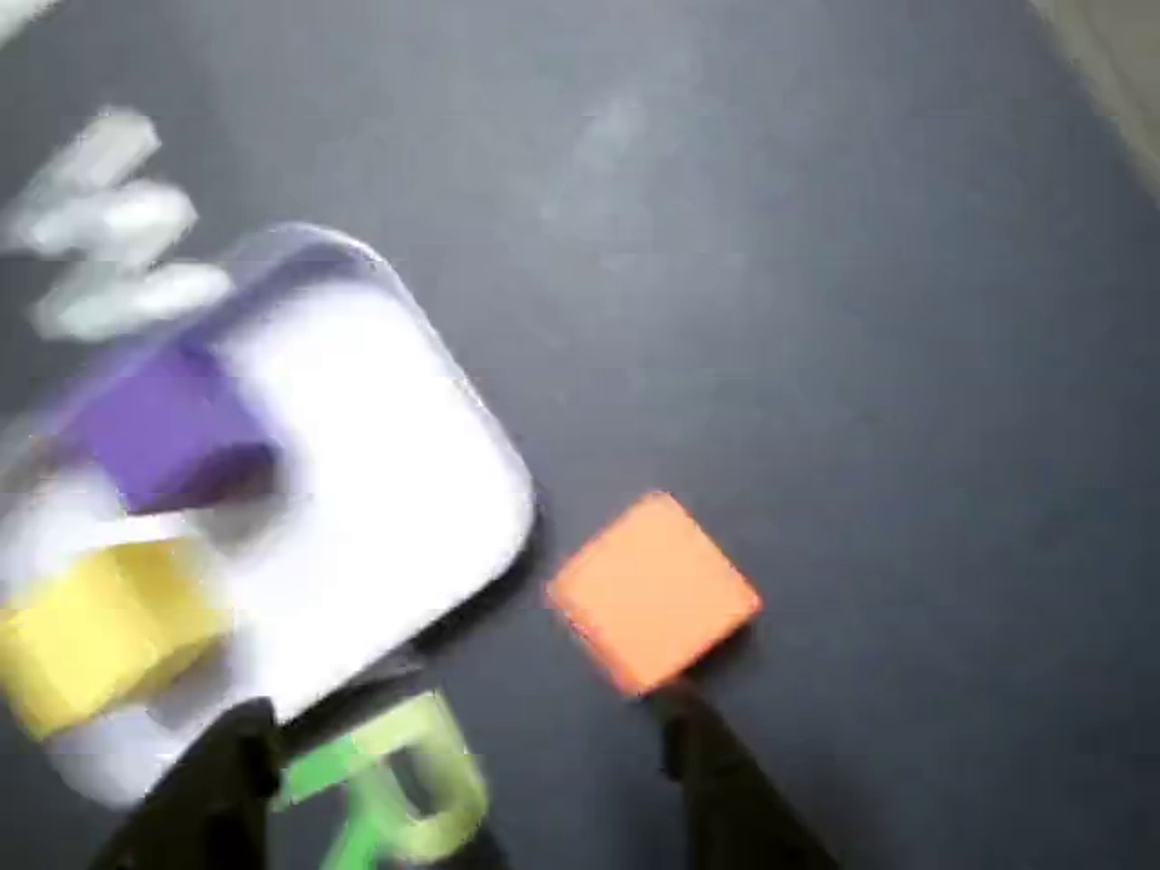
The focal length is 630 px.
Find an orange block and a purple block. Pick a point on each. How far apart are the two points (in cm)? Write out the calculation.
Orange block: at (649, 593), depth ≈ 12.3 cm
Purple block: at (167, 426), depth ≈ 13.3 cm
Offset in the image plane ≈ 10.6 cm
Depth offset = 13.3 − 12.3 = 1.0 cm
Straight-line distance = √(offset in the image plane² + depth offset²) = √(10.6² + 1.0²) = 10.6 cm
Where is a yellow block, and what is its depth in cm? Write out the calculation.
Location: (115, 626)
Edge pixels: (70, 567), (137, 696)
Apparent span = √((137 − 70)² + (696 − 567)²) = 145 px
Actual span ≈ 3.3 cm
Depth = focal length × actual span ÷ apparent span = 630 × 3.3 ÷ 145 = 14.3 cm
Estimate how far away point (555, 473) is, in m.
0.150
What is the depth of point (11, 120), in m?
0.153
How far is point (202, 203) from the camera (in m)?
0.152
